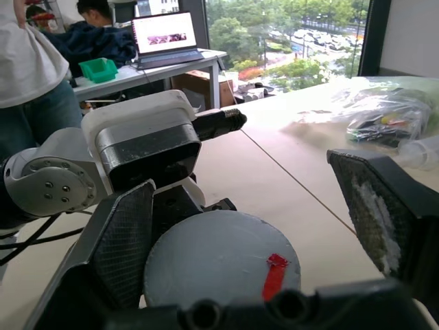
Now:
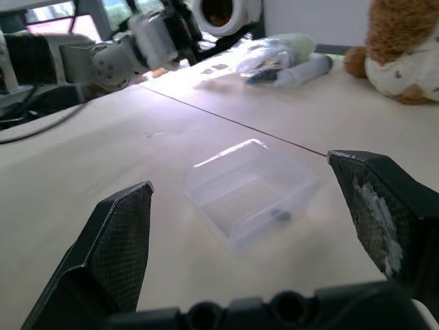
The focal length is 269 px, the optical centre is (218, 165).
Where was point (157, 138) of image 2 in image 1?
hidden
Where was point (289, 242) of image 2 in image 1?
out of view
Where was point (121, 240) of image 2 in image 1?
on the gripper
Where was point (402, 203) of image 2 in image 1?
on the gripper
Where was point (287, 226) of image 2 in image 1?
out of view
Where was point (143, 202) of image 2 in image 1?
on the gripper
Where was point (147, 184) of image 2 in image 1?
on the gripper
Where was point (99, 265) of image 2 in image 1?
on the gripper
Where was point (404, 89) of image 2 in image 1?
out of view
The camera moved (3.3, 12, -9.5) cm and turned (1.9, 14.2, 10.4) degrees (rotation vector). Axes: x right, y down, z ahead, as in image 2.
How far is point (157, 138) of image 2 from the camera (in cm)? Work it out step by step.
Match in image 1: hidden, so can't triangulate
Estimated depth ≈ 40.3 cm
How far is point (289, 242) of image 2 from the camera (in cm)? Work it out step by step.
Match in image 1: out of view, so can't triangulate
Estimated depth ≈ 21.9 cm
